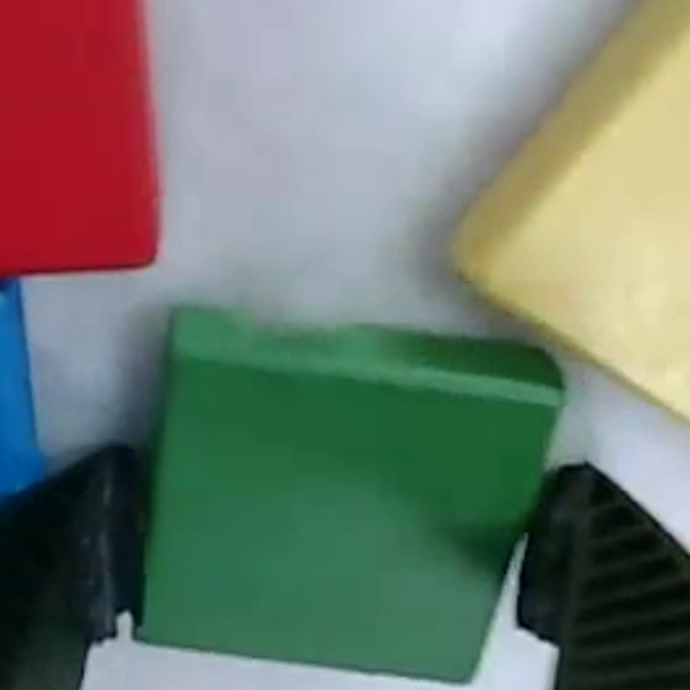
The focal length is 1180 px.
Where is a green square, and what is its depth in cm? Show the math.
Location: (337, 468)
Edge pixels: (148, 470), (525, 519)
Size in pixels = √((525 − 148)² + (519 − 470)²) = 380 px
Actual size ≈ 3.9 cm
Depth = focal length × actual size ÷ size in pixels = 1180 × 3.9 ÷ 380 = 12.1 cm
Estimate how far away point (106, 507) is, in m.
0.120
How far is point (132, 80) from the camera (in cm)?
10.1
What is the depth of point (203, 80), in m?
0.110
